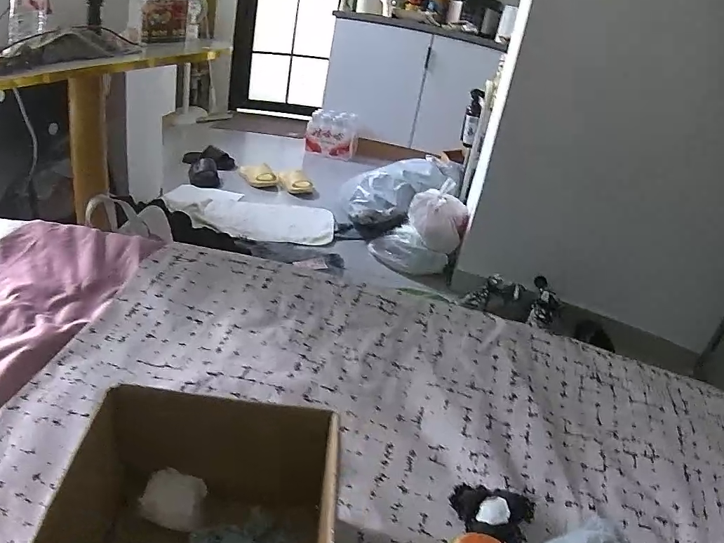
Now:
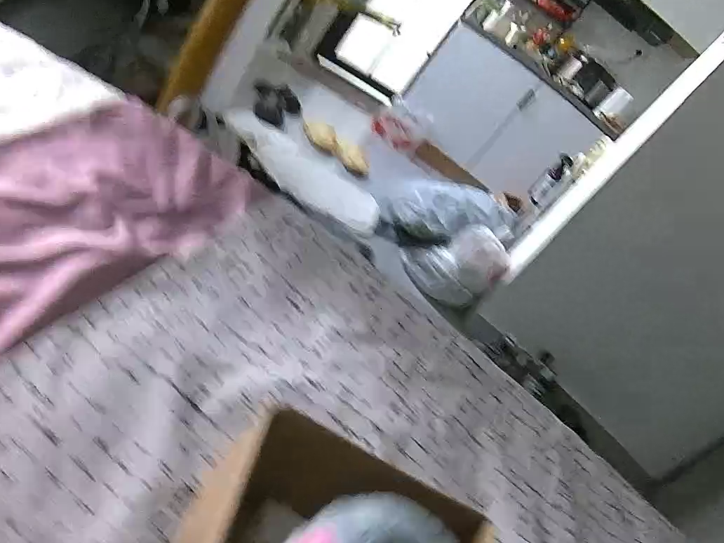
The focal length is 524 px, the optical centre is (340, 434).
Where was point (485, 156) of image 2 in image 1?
[417, 125]
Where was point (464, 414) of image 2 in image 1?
[381, 348]
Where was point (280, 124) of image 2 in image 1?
[217, 183]
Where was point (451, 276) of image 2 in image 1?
[420, 246]
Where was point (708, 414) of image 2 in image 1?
[720, 267]
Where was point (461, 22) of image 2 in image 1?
[337, 18]
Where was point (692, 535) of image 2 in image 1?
out of view
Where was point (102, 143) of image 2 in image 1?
[14, 265]
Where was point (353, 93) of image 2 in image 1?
[281, 126]
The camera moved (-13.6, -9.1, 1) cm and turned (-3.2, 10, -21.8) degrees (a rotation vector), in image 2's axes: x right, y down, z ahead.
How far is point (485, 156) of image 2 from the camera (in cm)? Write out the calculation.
Same point in image 1: (417, 125)
Lens distortion: too large to triangulate
Estimated depth ~ 217.7 cm
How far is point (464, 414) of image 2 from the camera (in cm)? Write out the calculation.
Same point in image 1: (381, 348)
Lens distortion: small
Without the rotation = (381, 348) rotated by (3.2, -10, 21.8) degrees = (326, 323)
Parallax in x = 326 - 464 = -138 px
Pixels from centre = 326 - 340 = -14 px
Depth = (focal length * move right - pixels from centre * move ahead) / parallax = (524 * (-13.6) - (-14) * 1) / (-138) = (-7126.4 - (-14)) / (-138) = -7112.4 / (-138) = 51.5 cm
